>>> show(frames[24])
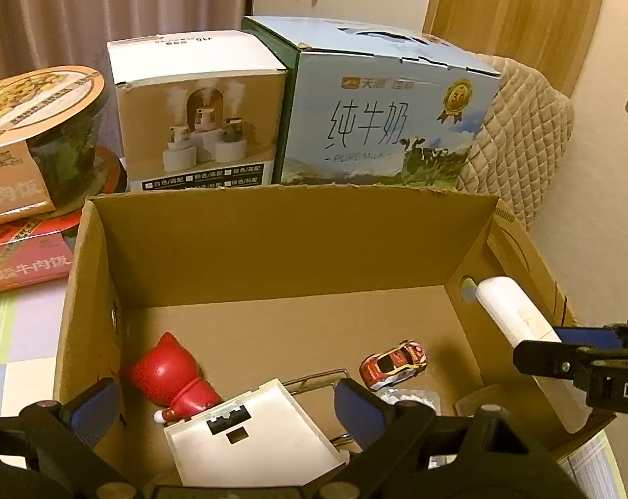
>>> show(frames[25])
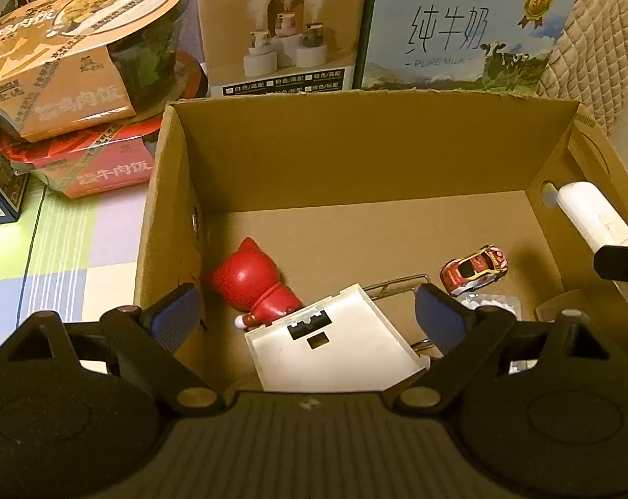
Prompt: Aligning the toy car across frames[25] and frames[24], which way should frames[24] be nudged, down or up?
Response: up

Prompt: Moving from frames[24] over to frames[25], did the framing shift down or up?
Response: down

